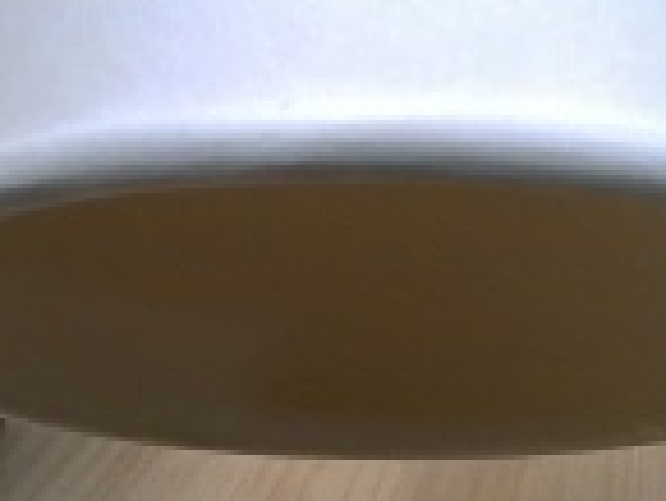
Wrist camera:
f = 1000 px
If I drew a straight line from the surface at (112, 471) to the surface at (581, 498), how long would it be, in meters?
0.125 m.

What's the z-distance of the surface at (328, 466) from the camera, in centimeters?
27.2 cm.

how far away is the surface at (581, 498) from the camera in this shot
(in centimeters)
27.6 cm.

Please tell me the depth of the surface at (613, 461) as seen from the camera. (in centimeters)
29.2 cm.

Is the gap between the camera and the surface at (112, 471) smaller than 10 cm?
No.

